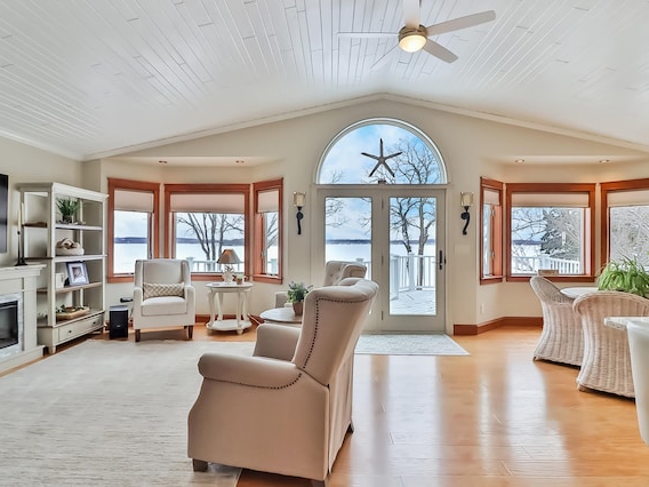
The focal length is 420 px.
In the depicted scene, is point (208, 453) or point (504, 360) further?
point (504, 360)

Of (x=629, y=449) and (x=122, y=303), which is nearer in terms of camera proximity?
(x=629, y=449)

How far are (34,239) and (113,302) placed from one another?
1.43 m

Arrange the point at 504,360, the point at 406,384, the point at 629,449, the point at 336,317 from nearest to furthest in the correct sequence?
1. the point at 336,317
2. the point at 629,449
3. the point at 406,384
4. the point at 504,360

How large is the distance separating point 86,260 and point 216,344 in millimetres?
1960

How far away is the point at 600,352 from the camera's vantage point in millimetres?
3503

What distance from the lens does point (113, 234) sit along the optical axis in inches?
235

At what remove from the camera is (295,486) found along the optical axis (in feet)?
6.99

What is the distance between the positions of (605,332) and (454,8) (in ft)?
9.59

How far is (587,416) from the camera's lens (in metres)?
3.04

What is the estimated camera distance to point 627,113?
4529 millimetres

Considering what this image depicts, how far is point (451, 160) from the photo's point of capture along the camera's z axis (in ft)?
18.7

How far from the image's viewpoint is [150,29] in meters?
3.02

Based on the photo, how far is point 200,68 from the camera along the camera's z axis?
3811 mm

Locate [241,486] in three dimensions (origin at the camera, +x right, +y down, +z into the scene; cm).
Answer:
(-42, 124, 213)

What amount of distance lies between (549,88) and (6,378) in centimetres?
589

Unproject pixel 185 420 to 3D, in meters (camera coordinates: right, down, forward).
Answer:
(-0.96, 1.22, 2.90)

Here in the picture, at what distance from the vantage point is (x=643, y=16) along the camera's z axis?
9.45 feet

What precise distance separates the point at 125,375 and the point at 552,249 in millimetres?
5922

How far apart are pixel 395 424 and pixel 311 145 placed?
3.90m

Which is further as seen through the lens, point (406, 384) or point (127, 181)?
point (127, 181)

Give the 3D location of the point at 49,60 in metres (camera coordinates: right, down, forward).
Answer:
(-2.08, -1.39, 3.17)

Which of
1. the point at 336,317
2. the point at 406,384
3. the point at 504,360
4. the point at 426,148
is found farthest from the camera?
the point at 426,148
